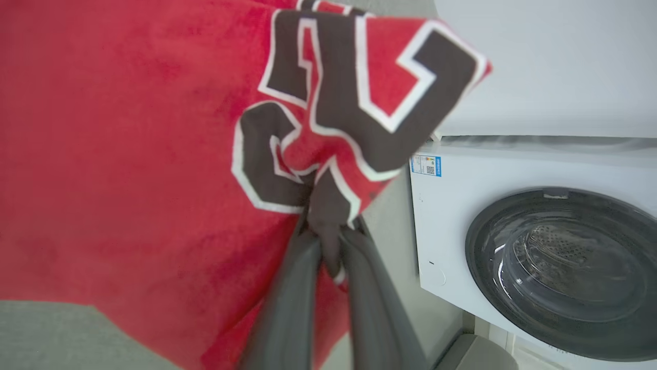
Distance from camera: which is greater, the surface at column 571, row 109 or the surface at column 585, row 35?
Answer:
surface at column 571, row 109
From this vantage point, how far off is the surface at column 526, row 54, in inches? No need to be exact. Just the number.
Answer:
20
Could you work out the distance between the surface at column 535, row 75 and the surface at column 571, row 109, in inches? No need to be exact. Just the number.
Answer:
5
Where along the depth axis is the surface at column 582, row 84, counting from the camera, in inches? No need to be exact. Just the number.
Answer:
20
What's the spatial distance between the surface at column 582, row 84 and the surface at column 585, row 35, in inches? No need to be exact. Just the number.
Answer:
5
